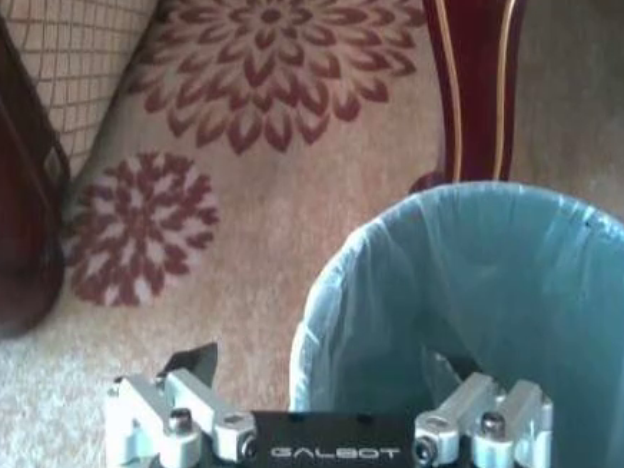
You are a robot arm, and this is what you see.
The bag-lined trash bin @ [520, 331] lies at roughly 15 in from the camera.
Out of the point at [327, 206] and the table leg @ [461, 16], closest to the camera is the table leg @ [461, 16].
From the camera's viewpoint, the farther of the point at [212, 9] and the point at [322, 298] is the point at [212, 9].
